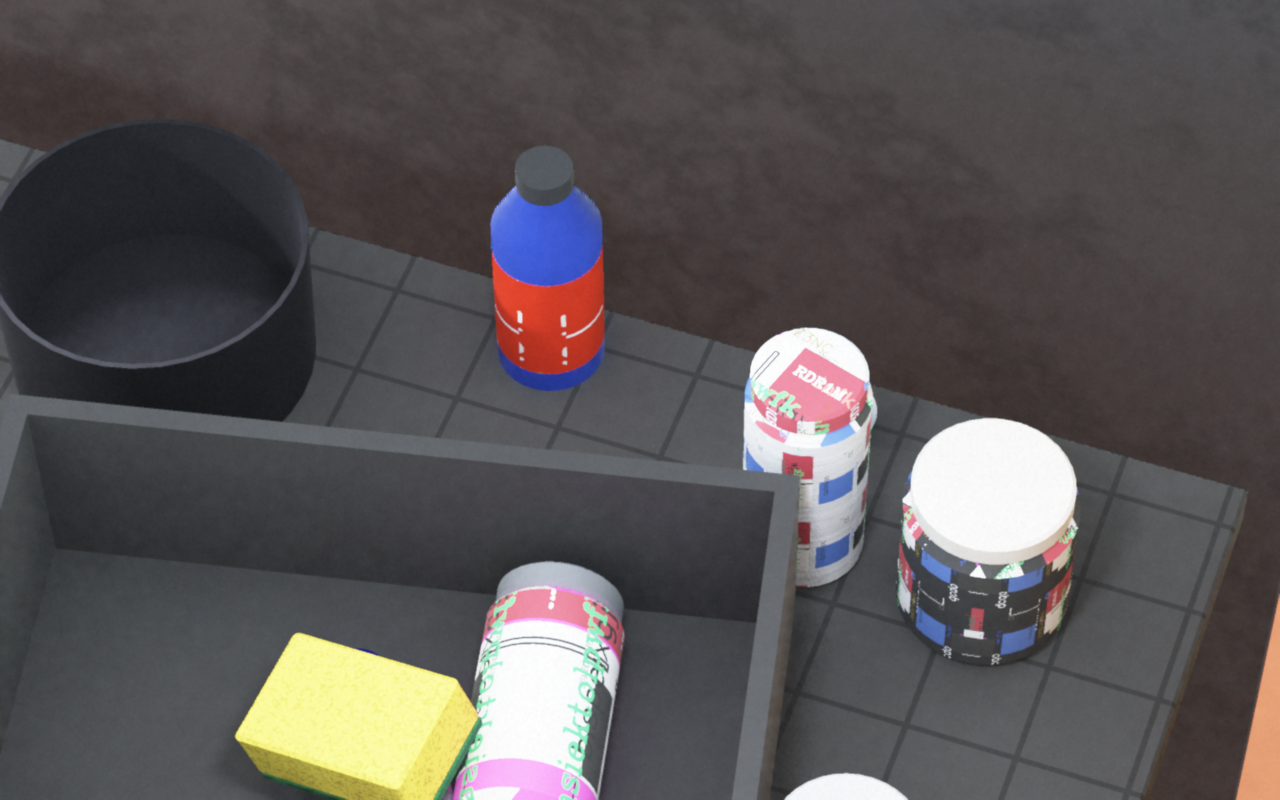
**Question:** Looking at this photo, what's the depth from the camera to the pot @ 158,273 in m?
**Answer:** The estimated depth of the pot @ 158,273 from the camera is 2.23 meters.

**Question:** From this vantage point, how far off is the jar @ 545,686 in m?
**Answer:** The image puts the jar @ 545,686 at a depth of 1.98 meters.

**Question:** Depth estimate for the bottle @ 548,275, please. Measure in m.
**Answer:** Looking through the camera, the bottle @ 548,275 is about 2.10 meters away.

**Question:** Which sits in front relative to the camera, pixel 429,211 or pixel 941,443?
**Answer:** Looking at pixel 429,211 and pixel 941,443, what sits nearer the lens is pixel 941,443.

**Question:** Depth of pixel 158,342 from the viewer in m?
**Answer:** The estimated depth of pixel 158,342 from the camera is 2.20 meters.

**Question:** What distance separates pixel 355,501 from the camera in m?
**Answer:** The distance between the lens and pixel 355,501 is 2.05 meters.

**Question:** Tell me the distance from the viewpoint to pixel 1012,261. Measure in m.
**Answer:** Pixel 1012,261 lies at roughly 2.36 meters from the camera.

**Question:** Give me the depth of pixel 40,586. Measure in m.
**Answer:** The depth of pixel 40,586 is 2.09 meters.

